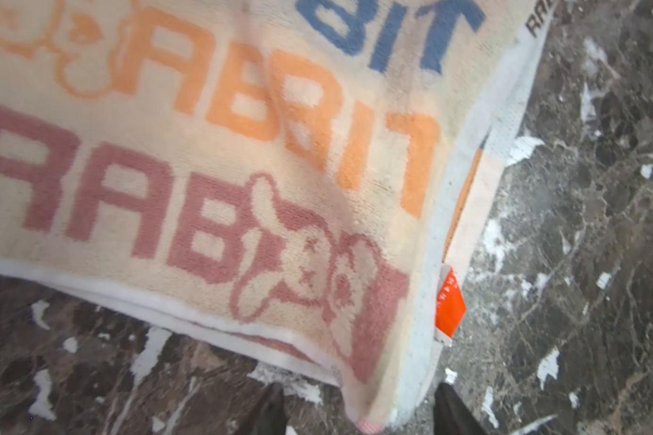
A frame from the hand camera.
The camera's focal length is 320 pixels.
1. Compared with the orange tag at 449,303, is the cloth at 217,115 down or up in the picture?
up
2. quick one: does the orange tag at 449,303 move right or left to get to the cloth at 217,115?
left
